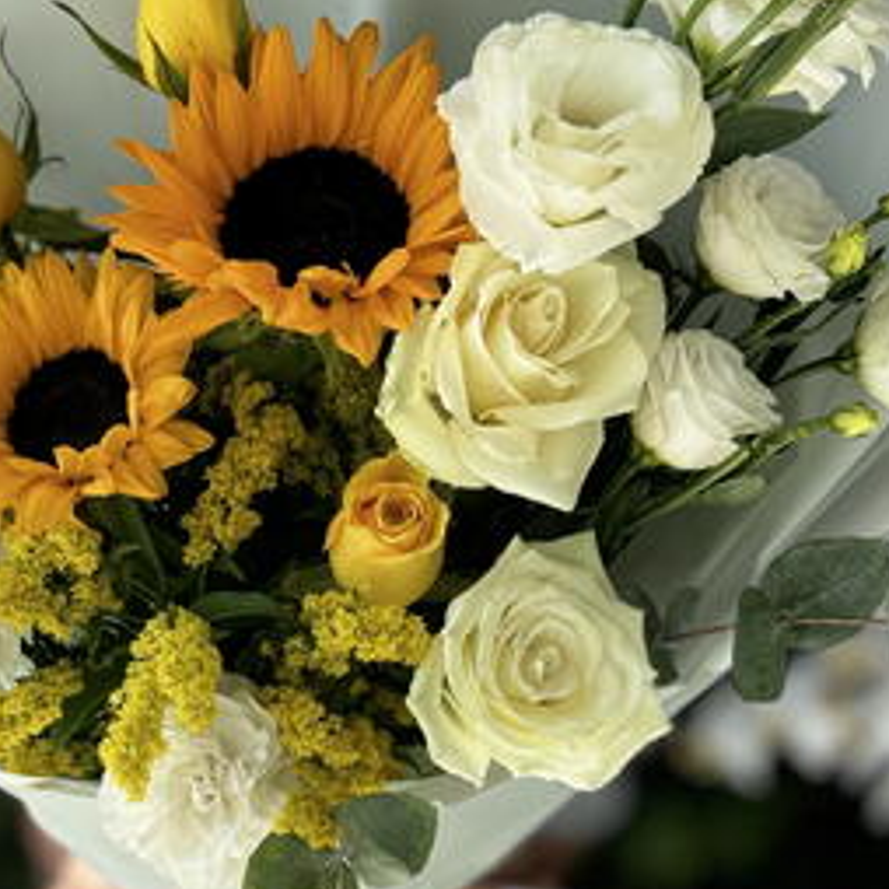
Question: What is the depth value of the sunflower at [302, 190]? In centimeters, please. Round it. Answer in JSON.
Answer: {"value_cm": 95}

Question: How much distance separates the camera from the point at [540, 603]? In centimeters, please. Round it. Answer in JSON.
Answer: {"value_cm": 93}

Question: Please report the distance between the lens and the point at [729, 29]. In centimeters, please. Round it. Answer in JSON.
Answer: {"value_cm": 91}

